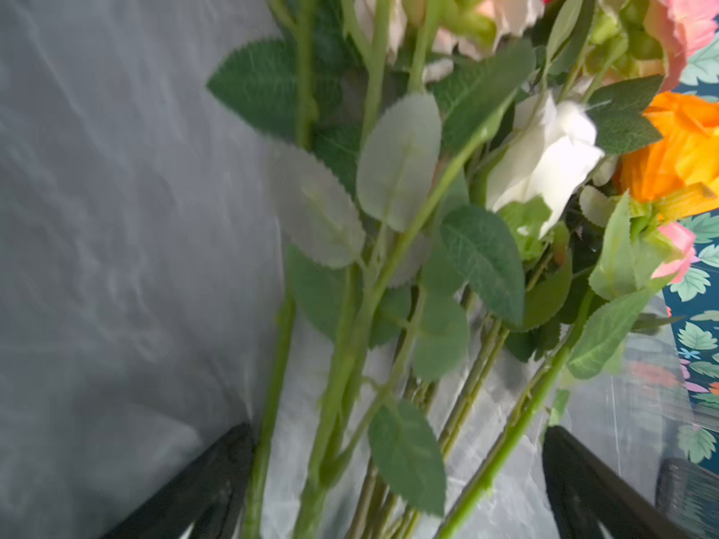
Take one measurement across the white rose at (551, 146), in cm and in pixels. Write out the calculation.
True size ≈ 4.4 cm
Edges: (522, 202), (575, 101)
Size in pixels = √((575 − 522)² + (202 − 101)²) = 114 px
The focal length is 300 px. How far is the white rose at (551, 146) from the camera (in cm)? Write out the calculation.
Distance = focal length × true size ÷ size in pixels = 300 × 4.4 ÷ 114 = 11.6 cm
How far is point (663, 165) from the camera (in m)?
0.15
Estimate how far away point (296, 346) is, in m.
0.11
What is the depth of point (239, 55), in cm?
9.0
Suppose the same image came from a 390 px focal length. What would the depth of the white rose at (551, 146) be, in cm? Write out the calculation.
Distance = focal length × true size ÷ size in pixels = 390 × 4.4 ÷ 114 = 15.1 cm
